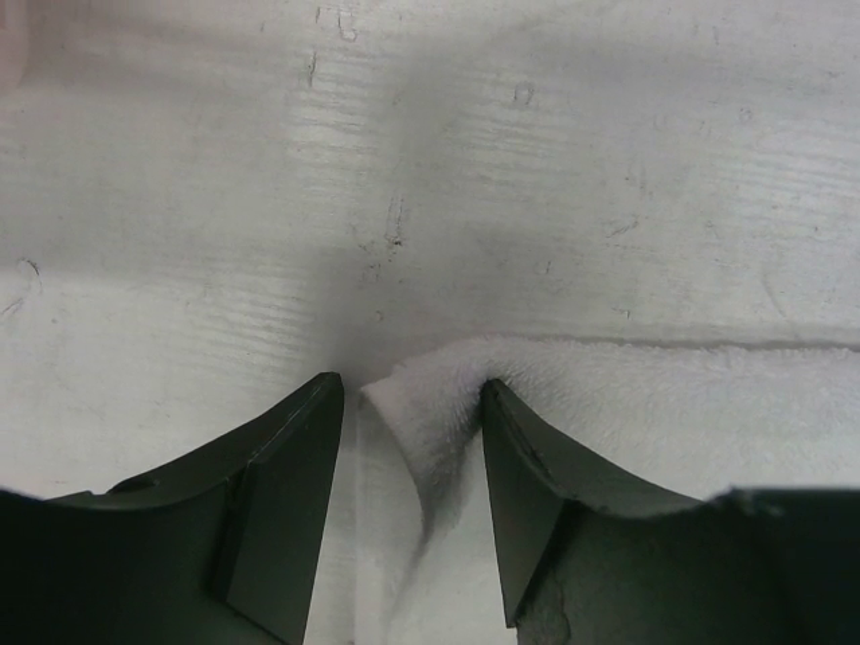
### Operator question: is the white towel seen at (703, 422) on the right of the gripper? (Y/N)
Y.

